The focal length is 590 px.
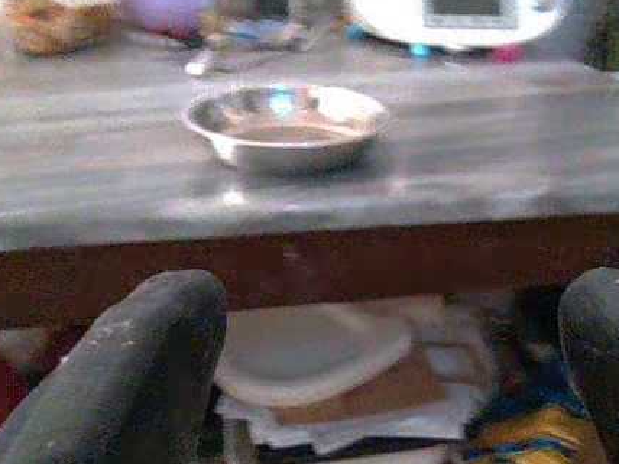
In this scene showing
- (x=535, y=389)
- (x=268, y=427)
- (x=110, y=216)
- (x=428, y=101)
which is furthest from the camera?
(x=535, y=389)

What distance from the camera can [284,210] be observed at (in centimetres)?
33.2

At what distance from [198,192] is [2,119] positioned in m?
0.211

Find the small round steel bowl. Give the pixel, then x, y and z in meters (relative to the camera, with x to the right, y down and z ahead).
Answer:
(284, 123), at (-0.018, -0.080, 0.447)

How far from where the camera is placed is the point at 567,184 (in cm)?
36.6

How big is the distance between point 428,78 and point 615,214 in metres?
0.282

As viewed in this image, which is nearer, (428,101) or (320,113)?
(320,113)

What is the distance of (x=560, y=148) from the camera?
1.396 feet

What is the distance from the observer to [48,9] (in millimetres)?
630

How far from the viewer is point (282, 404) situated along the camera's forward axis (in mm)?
770

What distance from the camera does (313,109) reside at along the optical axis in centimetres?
44.9

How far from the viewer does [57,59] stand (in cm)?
63.4

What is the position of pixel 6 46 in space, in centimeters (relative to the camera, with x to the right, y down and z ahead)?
(-27.4, -16.7, 56.9)

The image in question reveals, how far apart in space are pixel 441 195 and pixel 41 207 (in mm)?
225

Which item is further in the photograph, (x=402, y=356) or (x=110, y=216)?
(x=402, y=356)

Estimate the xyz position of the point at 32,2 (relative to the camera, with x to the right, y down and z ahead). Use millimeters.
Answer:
(-273, -227, 620)

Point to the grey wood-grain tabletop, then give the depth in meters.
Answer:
[498,156], 0.406 meters

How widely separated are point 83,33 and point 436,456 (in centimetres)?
68.7

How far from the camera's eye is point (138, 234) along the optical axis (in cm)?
32.2
